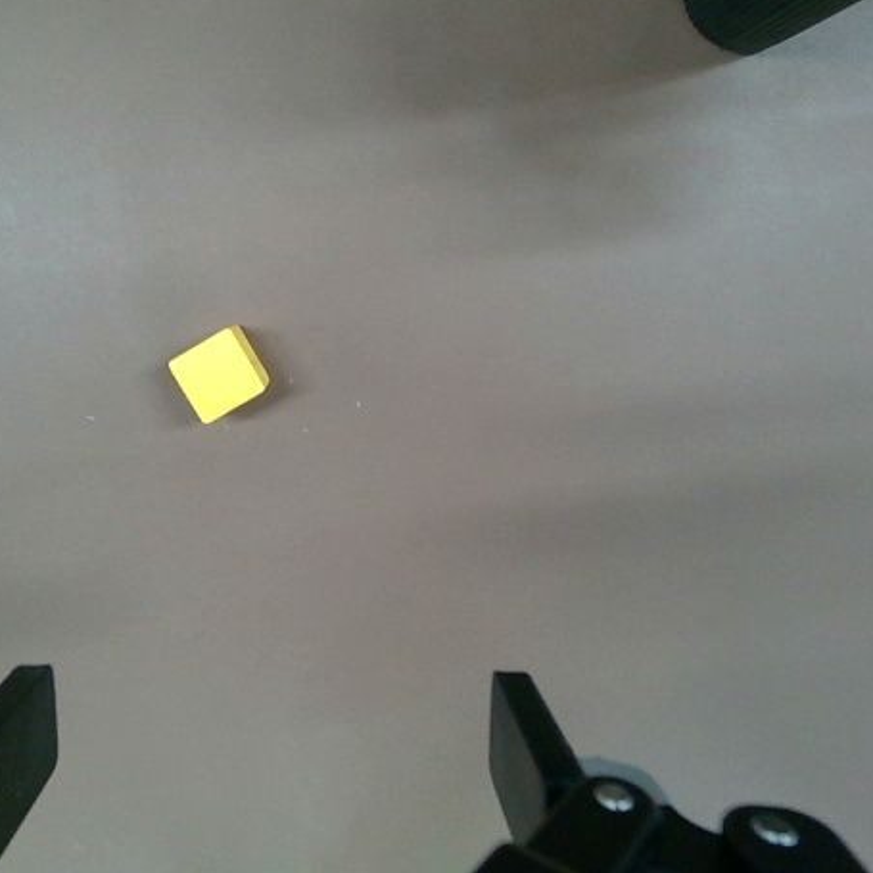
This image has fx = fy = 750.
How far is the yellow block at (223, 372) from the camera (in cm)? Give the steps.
Actual size ≈ 5.7 cm
Endpoints: (184, 396), (256, 353)
Apparent size = sqrt((256 - 184)^2 + (396 - 353)^2) = 84 px
Depth = focal length * actual size / apparent size = 750 * 5.7 / 84 = 50.9 cm
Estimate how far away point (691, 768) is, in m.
0.611
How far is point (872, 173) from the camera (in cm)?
52.4
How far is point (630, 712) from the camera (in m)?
0.601
